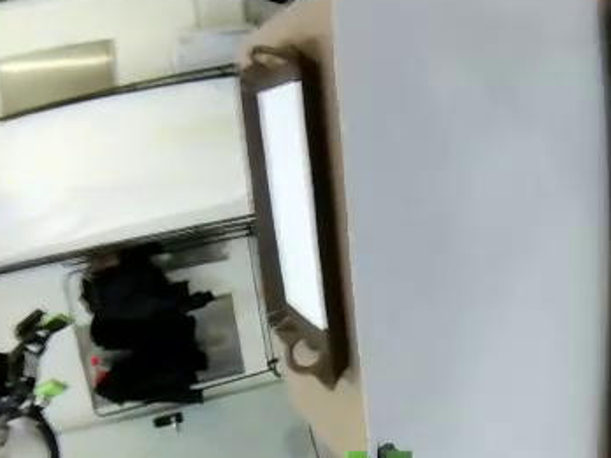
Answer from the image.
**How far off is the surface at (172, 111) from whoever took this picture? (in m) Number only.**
4.00

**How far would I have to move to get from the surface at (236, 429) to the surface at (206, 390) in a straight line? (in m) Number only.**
0.38

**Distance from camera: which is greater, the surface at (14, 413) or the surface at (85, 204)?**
surface at (85, 204)

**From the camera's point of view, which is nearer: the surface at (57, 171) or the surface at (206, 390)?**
surface at (57, 171)

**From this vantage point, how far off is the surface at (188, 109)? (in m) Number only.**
4.02

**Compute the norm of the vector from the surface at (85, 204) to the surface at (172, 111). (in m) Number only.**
0.82

